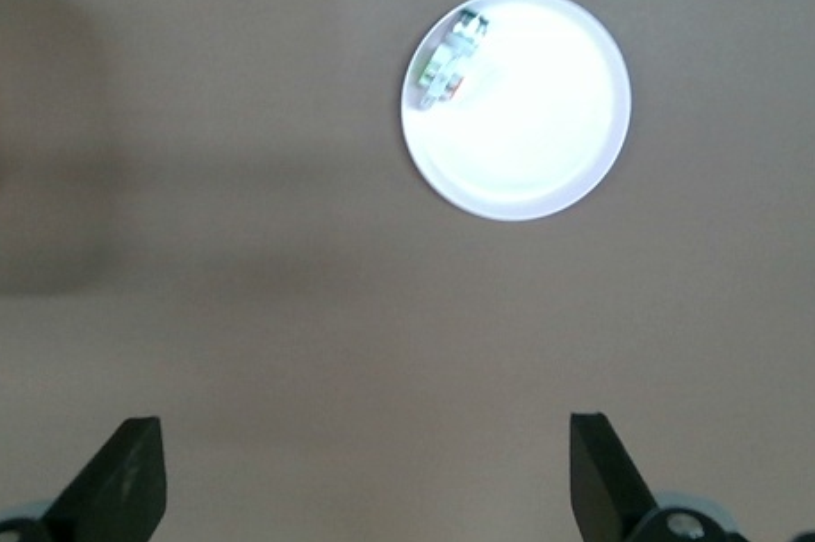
Query: How far do the arm's fingertips sit from the plate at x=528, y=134?
A: 435 mm B: 931 mm
Result: A: 435 mm
